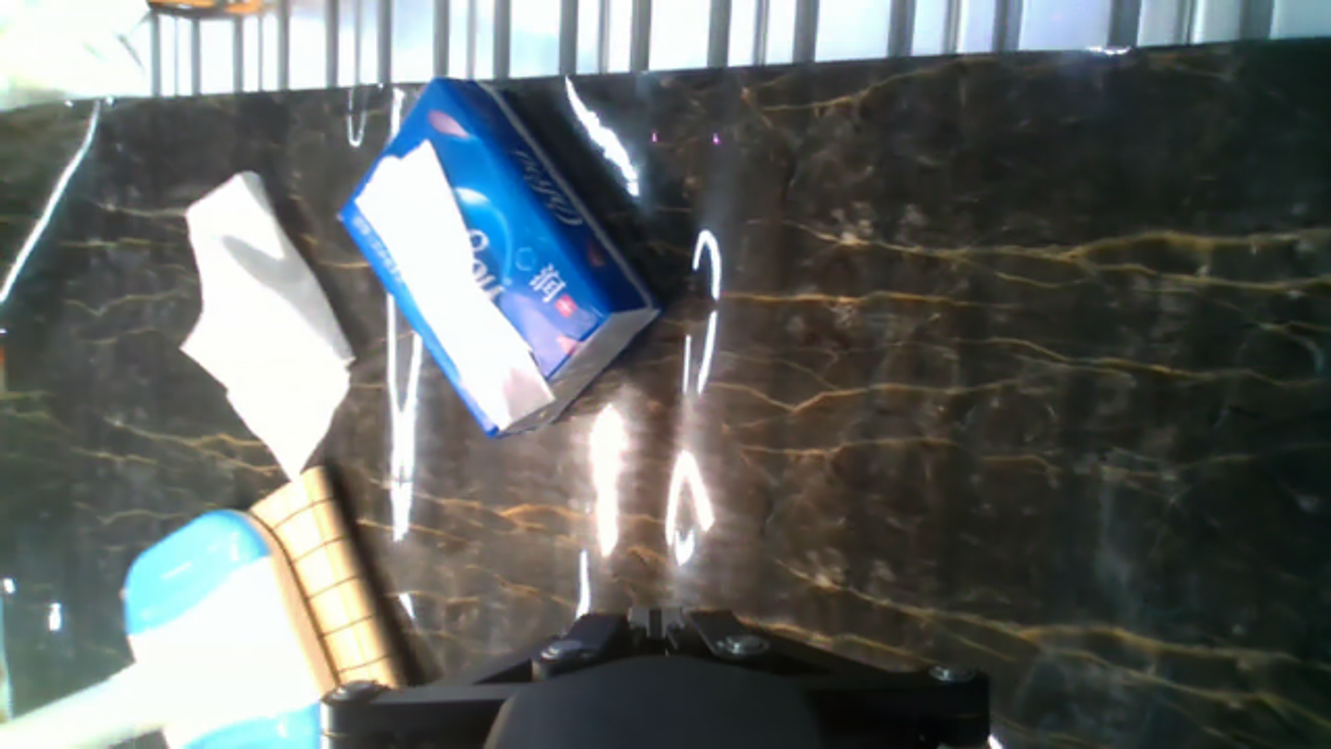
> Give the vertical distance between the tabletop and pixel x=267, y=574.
21 mm
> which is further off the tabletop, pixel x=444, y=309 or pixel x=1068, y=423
Pixel x=444, y=309
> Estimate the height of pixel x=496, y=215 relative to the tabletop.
47 mm
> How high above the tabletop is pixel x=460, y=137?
46 mm
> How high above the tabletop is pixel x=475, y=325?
49 mm
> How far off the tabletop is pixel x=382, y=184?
47 mm
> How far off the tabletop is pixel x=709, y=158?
0 mm
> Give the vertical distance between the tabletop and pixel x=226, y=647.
33 mm
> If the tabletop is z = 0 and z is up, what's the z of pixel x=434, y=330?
49 mm
